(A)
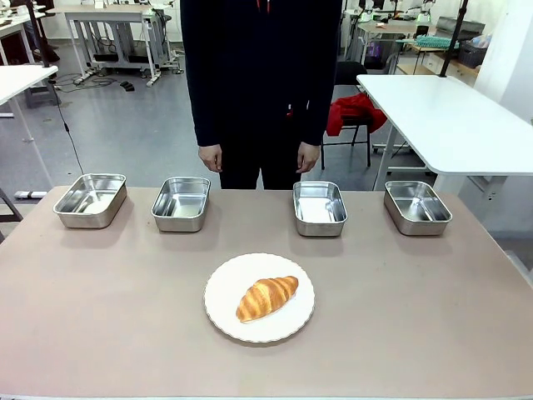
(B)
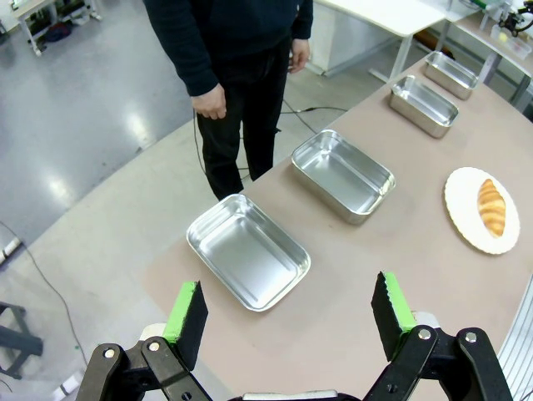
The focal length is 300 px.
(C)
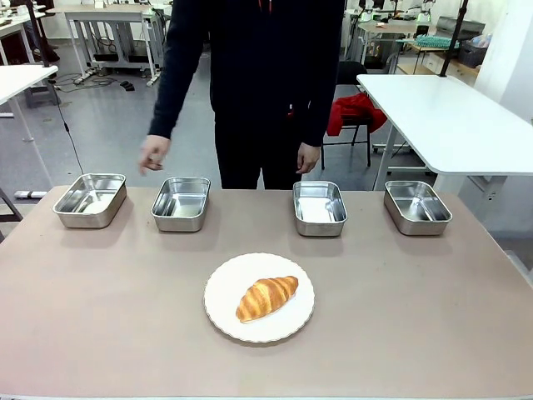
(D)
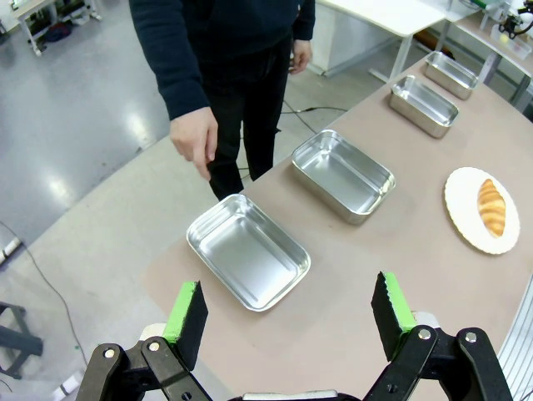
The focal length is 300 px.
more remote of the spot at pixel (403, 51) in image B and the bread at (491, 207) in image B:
The spot at pixel (403, 51) in image B.
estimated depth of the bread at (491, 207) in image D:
53.1 cm.
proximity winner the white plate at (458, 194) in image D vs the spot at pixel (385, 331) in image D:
The spot at pixel (385, 331) in image D.
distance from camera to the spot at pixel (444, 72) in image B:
75.5 cm.
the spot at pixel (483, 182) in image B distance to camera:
59.7 cm.
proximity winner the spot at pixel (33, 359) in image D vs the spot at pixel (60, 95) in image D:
The spot at pixel (33, 359) in image D.
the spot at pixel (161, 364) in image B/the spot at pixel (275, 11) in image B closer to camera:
The spot at pixel (161, 364) in image B.
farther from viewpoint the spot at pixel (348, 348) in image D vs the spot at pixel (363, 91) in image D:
The spot at pixel (363, 91) in image D.
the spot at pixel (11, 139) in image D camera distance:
189.7 cm.
